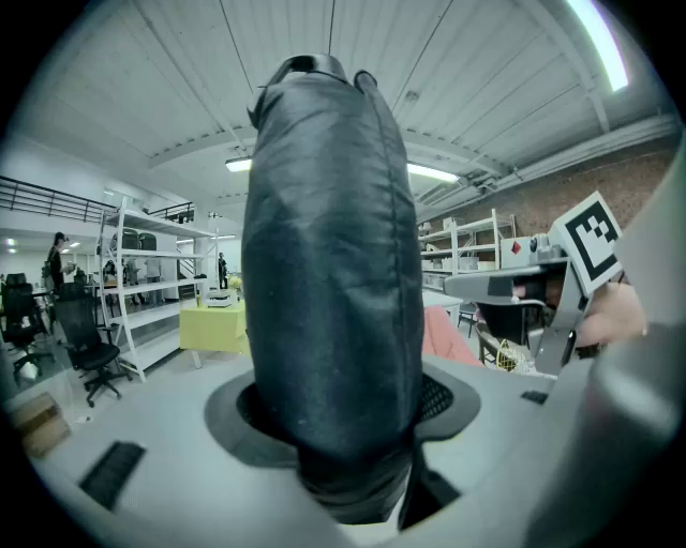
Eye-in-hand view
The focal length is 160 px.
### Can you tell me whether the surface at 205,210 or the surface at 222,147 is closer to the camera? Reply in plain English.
The surface at 222,147 sits closer.

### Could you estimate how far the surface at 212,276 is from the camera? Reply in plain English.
Looks like 4.41 m.

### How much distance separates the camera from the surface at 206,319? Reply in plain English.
The depth is 1.24 m.

